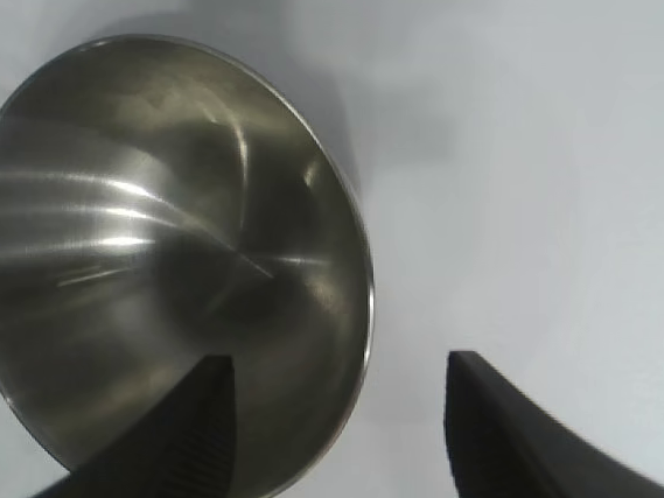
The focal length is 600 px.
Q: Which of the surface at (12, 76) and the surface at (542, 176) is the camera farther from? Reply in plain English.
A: The more distant is the surface at (12, 76).
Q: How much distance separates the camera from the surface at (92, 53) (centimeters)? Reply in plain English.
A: 24.0 centimetres from the camera.
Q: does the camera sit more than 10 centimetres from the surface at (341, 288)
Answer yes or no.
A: yes
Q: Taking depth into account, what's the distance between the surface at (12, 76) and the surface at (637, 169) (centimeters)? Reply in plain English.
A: 35.0 centimetres or so.
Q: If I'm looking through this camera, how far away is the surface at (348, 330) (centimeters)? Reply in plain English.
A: Looks like 29.1 centimetres.
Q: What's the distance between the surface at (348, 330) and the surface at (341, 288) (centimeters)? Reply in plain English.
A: 2.4 centimetres
